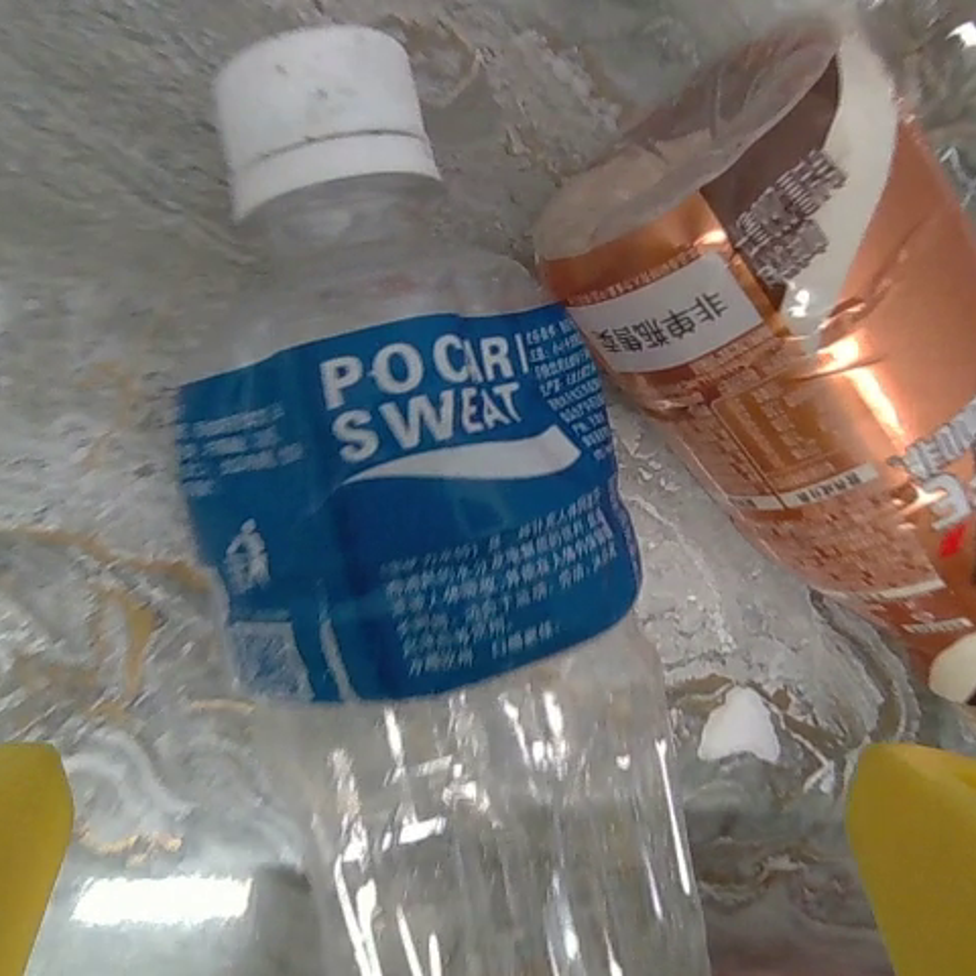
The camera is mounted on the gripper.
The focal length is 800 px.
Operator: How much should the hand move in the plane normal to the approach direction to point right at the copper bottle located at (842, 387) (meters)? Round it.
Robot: Right 0.06 m / up 0.04 m
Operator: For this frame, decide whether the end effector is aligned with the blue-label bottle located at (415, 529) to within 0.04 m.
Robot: Yes
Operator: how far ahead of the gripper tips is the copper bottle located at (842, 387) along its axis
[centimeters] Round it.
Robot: Roughly 4 cm
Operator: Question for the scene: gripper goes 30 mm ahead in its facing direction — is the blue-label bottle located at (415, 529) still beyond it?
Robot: No
